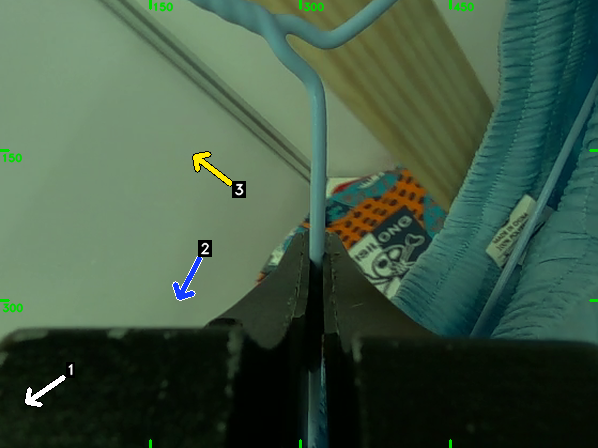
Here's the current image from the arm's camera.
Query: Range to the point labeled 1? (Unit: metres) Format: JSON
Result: {"estimate_m": 0.034}
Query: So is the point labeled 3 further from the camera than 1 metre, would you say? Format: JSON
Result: {"estimate": false}
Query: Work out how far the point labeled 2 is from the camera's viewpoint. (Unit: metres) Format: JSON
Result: {"estimate_m": 0.734}
